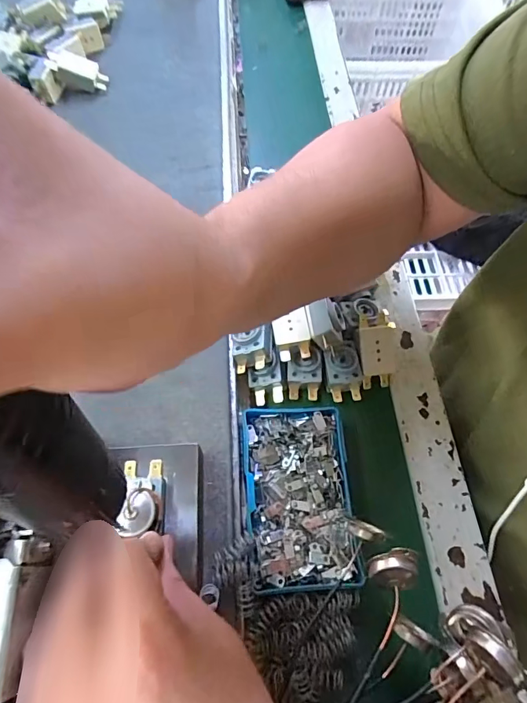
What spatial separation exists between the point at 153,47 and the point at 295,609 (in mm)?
571

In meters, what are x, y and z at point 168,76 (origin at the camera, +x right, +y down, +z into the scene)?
(-0.105, -0.302, 0.454)

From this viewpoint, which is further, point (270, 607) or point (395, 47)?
point (395, 47)

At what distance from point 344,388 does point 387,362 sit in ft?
0.136

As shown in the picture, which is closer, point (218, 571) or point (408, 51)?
point (218, 571)

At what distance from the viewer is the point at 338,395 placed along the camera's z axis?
32.5cm

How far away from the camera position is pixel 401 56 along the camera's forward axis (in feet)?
3.738

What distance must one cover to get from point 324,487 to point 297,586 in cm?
6.3

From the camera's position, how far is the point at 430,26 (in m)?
1.097

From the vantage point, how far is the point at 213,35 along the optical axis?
505 millimetres

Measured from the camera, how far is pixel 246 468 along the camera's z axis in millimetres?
277

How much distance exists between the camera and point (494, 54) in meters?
0.206

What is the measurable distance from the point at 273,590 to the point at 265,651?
30mm

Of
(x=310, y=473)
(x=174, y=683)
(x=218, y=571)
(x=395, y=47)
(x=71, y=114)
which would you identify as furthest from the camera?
(x=395, y=47)

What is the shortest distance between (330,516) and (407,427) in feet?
0.311

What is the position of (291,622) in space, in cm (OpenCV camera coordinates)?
(1.6, 15.7, 24.0)

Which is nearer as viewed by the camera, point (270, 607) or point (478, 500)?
point (270, 607)

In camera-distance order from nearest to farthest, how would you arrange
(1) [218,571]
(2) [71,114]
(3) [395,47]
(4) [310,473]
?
1. (1) [218,571]
2. (4) [310,473]
3. (2) [71,114]
4. (3) [395,47]

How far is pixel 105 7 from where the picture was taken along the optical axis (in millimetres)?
475

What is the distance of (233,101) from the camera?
503 mm

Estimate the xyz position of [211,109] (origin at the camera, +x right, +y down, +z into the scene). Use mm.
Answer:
(-54, -254, 434)

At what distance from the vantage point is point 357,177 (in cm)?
20.2

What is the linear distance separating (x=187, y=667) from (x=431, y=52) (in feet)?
4.747
